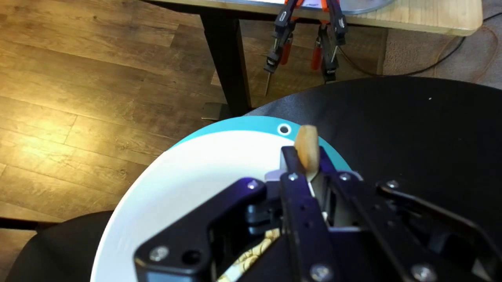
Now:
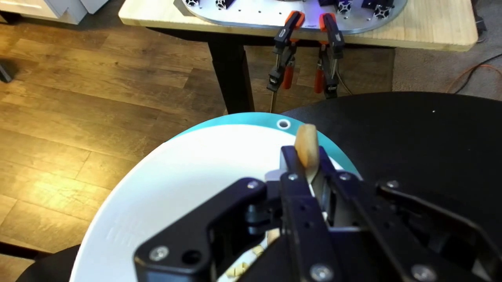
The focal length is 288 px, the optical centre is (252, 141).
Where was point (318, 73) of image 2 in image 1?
[316, 51]
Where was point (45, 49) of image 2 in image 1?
[14, 0]
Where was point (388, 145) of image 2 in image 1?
[384, 133]
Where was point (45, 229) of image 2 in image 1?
[39, 193]
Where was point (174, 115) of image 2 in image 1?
[162, 77]
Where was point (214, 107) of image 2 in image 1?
[203, 68]
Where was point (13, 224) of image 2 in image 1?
[6, 189]
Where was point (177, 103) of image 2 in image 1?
[164, 64]
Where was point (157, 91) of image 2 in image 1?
[142, 49]
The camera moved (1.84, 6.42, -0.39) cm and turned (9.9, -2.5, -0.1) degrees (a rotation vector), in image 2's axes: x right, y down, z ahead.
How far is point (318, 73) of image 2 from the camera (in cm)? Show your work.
Match in image 1: (316, 51)
Lens distortion: small
Without the rotation = (316, 51) rotated by (-9.9, 2.5, 0.1) degrees = (327, 103)
Shift in y = 103 - 73 = 30 px
Pixels from centre = 103 - 141 = -38 px
Depth = (focal length * move down - pixels from centre * move ahead) / shift = (288 * 6.42 - (-38) * (-0.39)) / 30 = (1848.96 - 14.82) / 30 = 1834.14 / 30 = 61.1 cm
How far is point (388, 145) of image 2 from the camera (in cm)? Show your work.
Match in image 1: (384, 133)
Lens distortion: small
Without the rotation = (384, 133) rotated by (-9.9, 2.5, 0.1) degrees = (401, 184)
Shift in y = 184 - 145 = 39 px
Pixels from centre = 184 - 141 = 43 px
Depth = (focal length * move down - pixels from centre * move ahead) / shift = (288 * 6.42 - 43 * (-0.39)) / 39 = (1848.96 - (-16.77)) / 39 = 1865.73 / 39 = 47.8 cm
